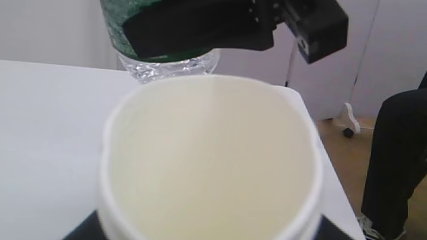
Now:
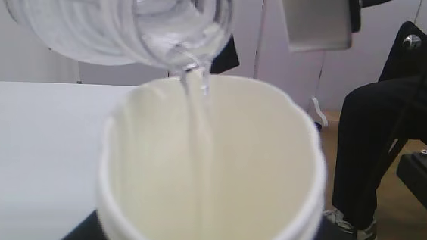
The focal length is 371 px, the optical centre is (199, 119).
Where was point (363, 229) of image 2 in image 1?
[392, 239]
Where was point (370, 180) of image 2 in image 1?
[403, 189]
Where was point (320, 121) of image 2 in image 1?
[353, 128]
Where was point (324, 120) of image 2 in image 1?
[357, 127]
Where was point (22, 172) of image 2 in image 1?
[75, 149]
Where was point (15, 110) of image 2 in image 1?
[67, 92]
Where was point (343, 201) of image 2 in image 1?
[373, 209]
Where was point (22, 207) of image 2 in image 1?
[76, 179]
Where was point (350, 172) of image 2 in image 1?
[382, 180]
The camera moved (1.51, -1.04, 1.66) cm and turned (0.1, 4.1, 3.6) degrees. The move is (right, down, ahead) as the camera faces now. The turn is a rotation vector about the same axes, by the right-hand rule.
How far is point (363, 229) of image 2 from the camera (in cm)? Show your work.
Same point in image 1: (392, 239)
Lens distortion: small
Corrected for the turn = (392, 239) rotated by (-0.1, -4.1, -3.6) degrees = (366, 224)
Disparity in y = 224 - 229 = -5 px, too small to triangulate
Depth by eye ≈ 122.2 cm
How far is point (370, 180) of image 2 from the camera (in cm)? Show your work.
Same point in image 1: (403, 189)
Lens distortion: small
Corrected for the turn = (403, 189) rotated by (-0.1, -4.1, -3.6) degrees = (374, 175)
Disparity in y = 175 - 180 = -5 px, too small to triangulate
Depth by eye ≈ 107.6 cm
